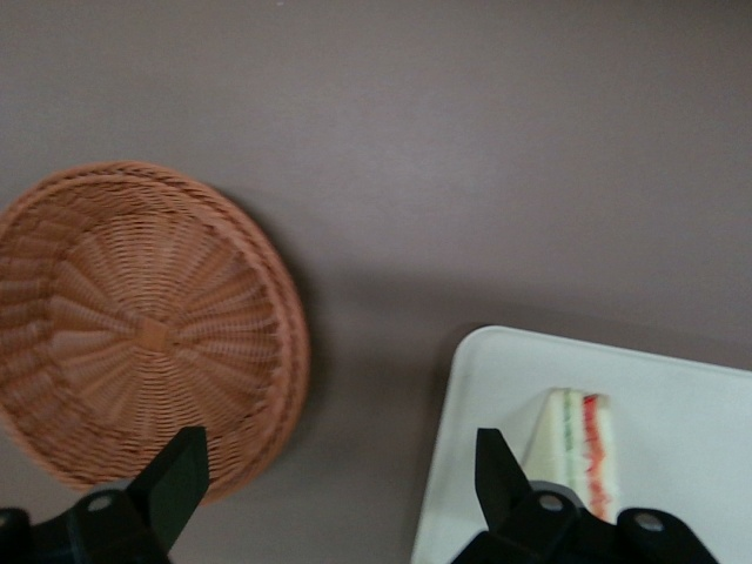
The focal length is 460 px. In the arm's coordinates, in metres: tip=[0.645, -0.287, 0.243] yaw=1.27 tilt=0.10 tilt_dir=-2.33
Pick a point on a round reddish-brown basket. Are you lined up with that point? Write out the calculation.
Round reddish-brown basket: pixel (153, 320)
Going straight down, the gripper lands at: (388, 314)
Error right in the picture ~ -0.210 m
Error up in the picture ~ -0.004 m
Picture right, in the arm's axes = (cos(yaw), sin(yaw)) = (cos(1.27), sin(1.27)) = (0.296, 0.955)
Picture up, in the arm's axes = (-sin(yaw), cos(yaw)) = (-0.955, 0.296)
Move = error right * picture right + error up * picture up = -0.210 * (0.296, 0.955) + (-0.004) * (-0.955, 0.296) = (-0.058, -0.202) m
Target = tip + move = (0.645, -0.287) + (-0.058, -0.202) = (0.587, -0.489) m
Length of the move = sqrt((-0.058)**2 + (-0.202)**2) = 0.210 m
Lined up (within 0.02 m)? 0.210 >= 0.02, so no
